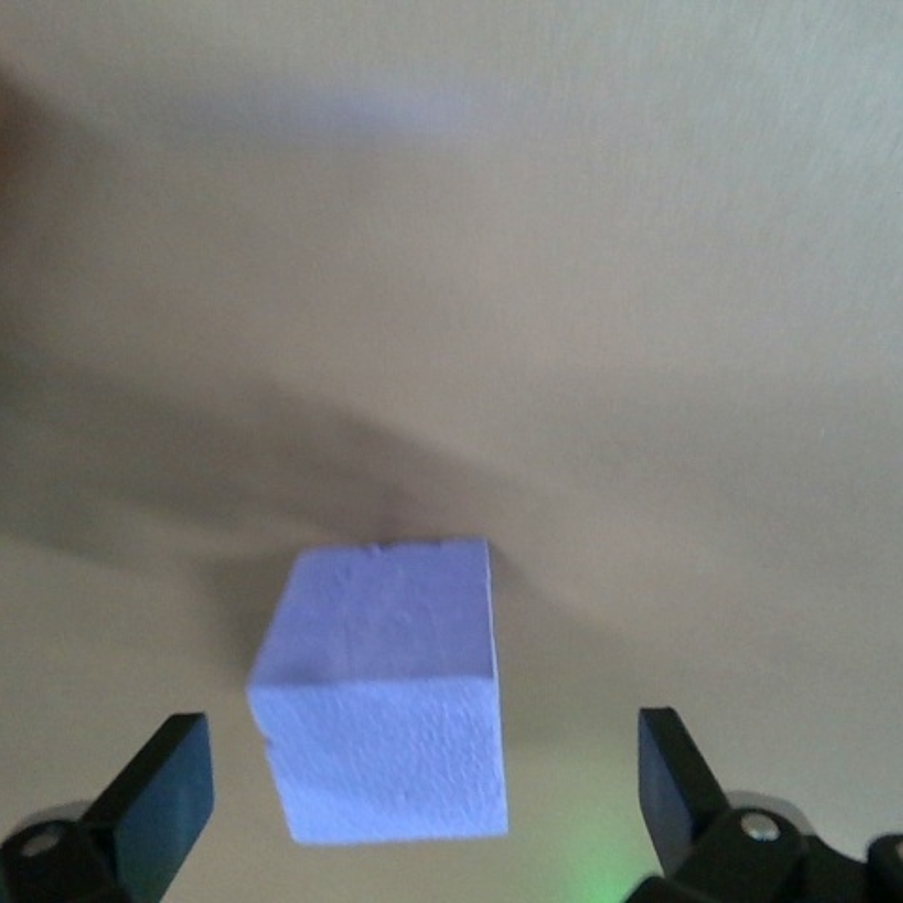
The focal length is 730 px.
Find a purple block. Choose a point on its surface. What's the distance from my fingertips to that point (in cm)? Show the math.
Where the fingertips would meet: at (426, 719), depth ≈ 16.4 cm
Purple block: at (371, 681), depth ≈ 16.6 cm
Ahead = object depth - fingertip depth = 16.6 - 16.4 = 0.2 cm
Right of the fingertips ≈ -1.3 cm
Down from the fingertips ≈ -0.8 cm
Distance = sqrt(ahead^2 + right^2 + down^2) = sqrt(0.2^2 + (-1.3)^2 + (-0.8)^2) = 1.5 cm
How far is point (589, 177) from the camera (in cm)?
17.4
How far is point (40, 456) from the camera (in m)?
0.206
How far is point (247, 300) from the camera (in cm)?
18.6
